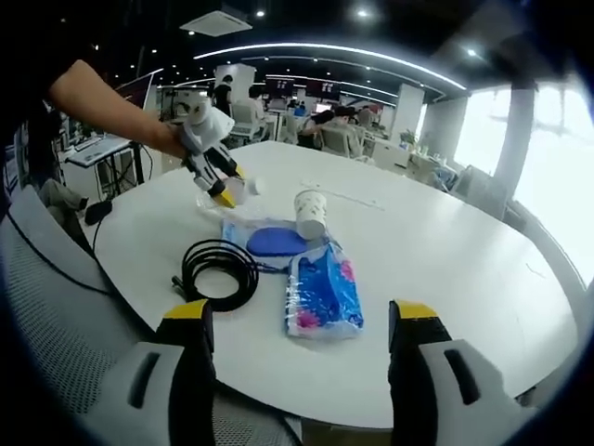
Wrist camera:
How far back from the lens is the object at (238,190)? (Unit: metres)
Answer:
0.356 m
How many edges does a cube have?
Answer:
A cube has twelve edges.
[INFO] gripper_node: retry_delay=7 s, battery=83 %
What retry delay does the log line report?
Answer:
The log line reports a retry delay of 7 seconds.
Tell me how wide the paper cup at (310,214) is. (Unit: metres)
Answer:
0.058 m
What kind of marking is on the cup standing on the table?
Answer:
Small dark printed marks on white
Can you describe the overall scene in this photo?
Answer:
A white table stands in a busy open office, with a few items on it, including a cup, a coiled black cable and shiny blue packaging. A person's arm reaches in from the left with a gripper tool, and people sit at desks in the background. Bright windows line the right side.
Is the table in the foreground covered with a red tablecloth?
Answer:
No, it is bare.
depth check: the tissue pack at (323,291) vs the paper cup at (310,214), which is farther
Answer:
The paper cup
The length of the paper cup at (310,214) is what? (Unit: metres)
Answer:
0.102 m
